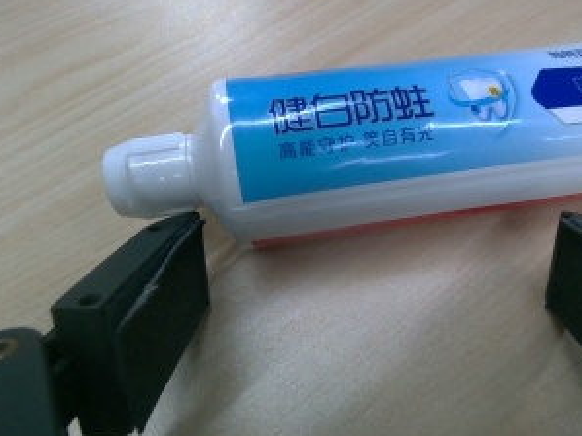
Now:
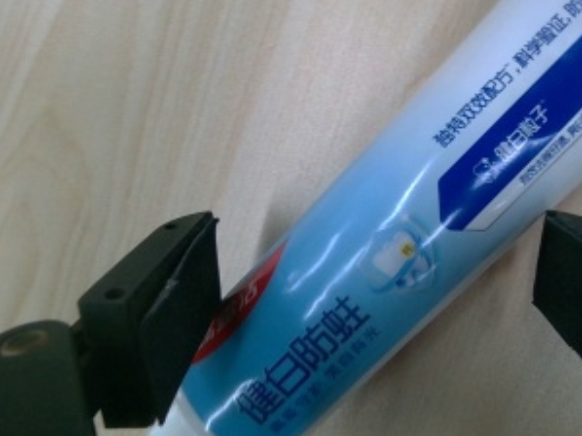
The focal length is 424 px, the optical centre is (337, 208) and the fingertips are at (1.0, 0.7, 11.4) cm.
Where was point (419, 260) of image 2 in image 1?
[500, 104]
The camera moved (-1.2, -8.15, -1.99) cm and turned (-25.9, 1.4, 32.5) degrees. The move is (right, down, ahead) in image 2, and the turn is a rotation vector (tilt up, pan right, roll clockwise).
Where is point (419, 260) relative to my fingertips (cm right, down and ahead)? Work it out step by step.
In image 1: (500, 104)
Lens distortion: small
Corrected for the turn = (500, 104) rotated by (25.9, -1.4, -32.5) degrees = (367, -234)
Disparity in y = -234 - 260 = -494 px
Pixels from centre = -234 - 208 = -442 px
Depth = (focal length * move down - pixels from centre * move ahead) / disparity = (424 * (-8.15) - (-442) * (-1.99)) / (-494) = (-3455.6 - 879.58) / (-494) = -4335.18 / (-494) = 8.8 cm
Right of the camera = (x - centre x) * depth / focal length = (419 - 337) * 8.8 / 424 = 1.7 cm
Down from the camera = (y - centre y) * depth / focal length = (260 - 208) * 8.8 / 424 = 1.1 cm
From the fingertips = (right, down, depth) - fingertips = (1.7, 1.1, 8.8) - (1.0, 0.7, 11.4) = (0.7, 0.4, -2.6) cm
If I closed now, would that point be between the fingertips? maybe
